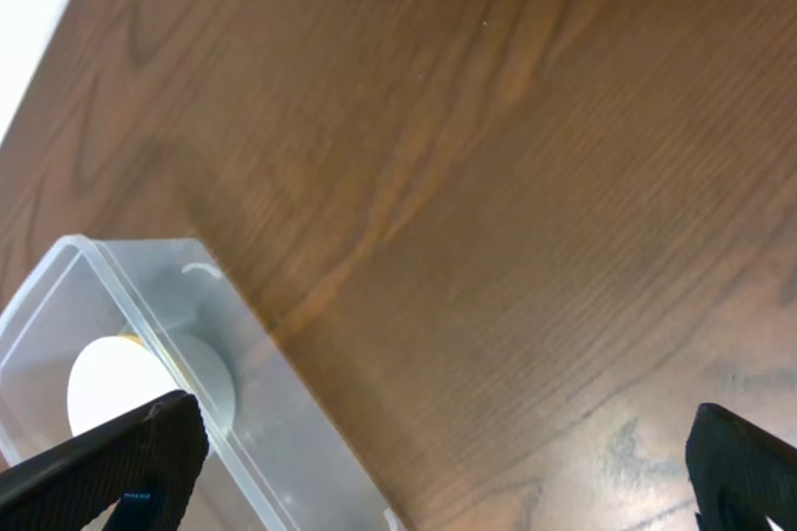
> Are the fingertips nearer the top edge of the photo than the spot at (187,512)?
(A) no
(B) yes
B
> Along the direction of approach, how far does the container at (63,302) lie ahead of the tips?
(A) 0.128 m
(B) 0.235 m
B
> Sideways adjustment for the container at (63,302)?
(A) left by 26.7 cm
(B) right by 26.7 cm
A
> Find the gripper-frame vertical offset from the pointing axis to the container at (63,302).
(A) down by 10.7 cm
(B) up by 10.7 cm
A
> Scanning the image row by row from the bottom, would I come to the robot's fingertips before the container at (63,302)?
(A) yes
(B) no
A
